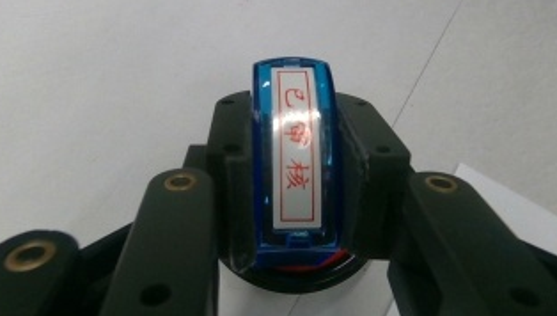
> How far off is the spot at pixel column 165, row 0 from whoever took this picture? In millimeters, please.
178 millimeters
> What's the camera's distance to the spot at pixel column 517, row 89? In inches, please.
6.8 inches
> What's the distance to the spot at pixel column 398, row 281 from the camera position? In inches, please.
3.4 inches
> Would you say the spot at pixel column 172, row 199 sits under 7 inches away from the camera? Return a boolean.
true
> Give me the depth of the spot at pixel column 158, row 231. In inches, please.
2.6 inches
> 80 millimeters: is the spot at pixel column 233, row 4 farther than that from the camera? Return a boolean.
true
